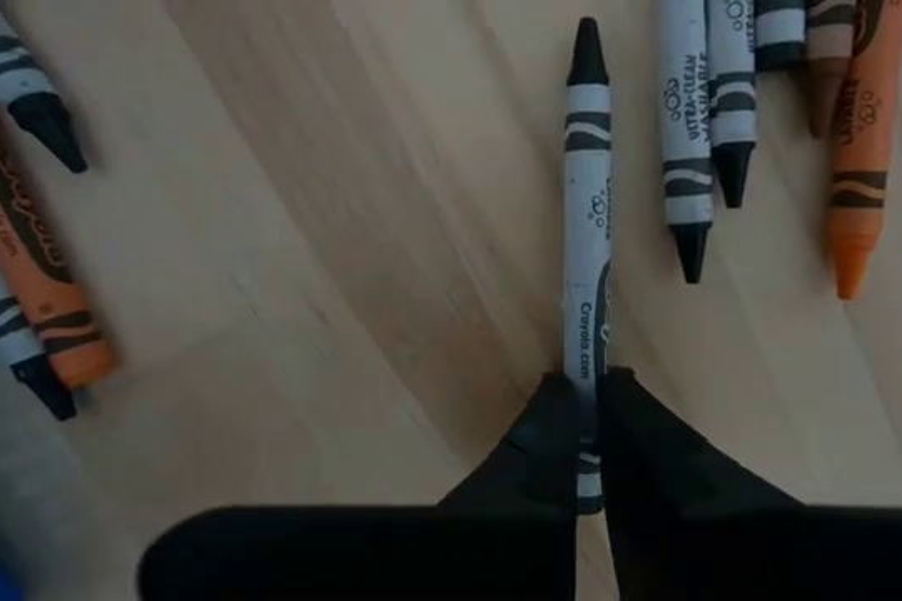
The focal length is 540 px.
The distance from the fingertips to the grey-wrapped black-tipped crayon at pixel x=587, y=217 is 37 mm.
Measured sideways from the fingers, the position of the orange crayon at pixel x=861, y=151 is 46 mm to the right.
